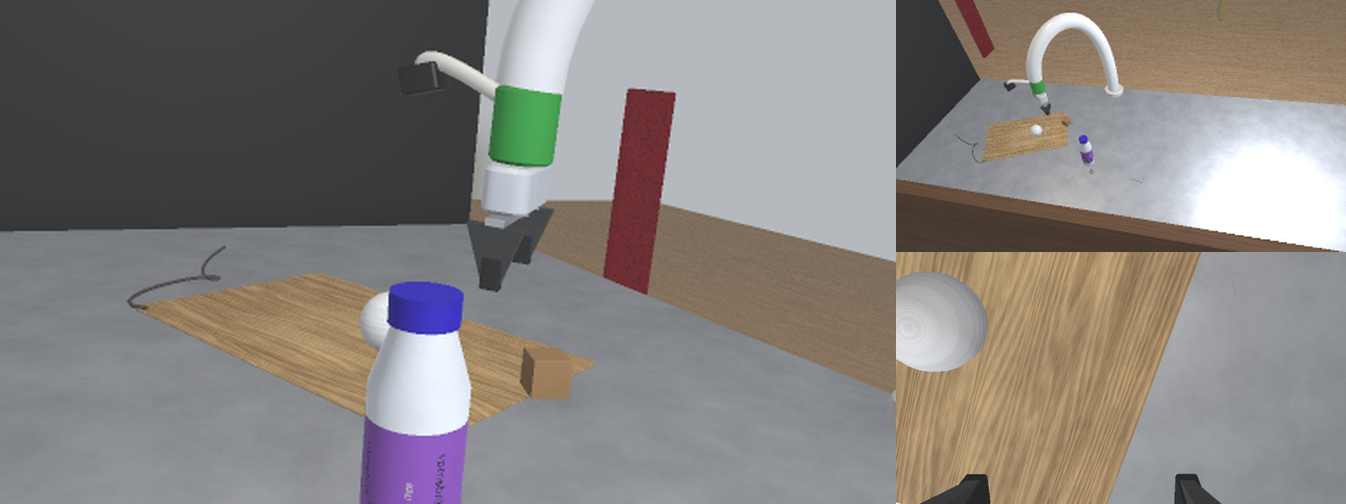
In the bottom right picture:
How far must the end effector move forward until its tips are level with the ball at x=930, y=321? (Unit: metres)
0.013 metres
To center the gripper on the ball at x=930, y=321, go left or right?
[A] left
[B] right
A
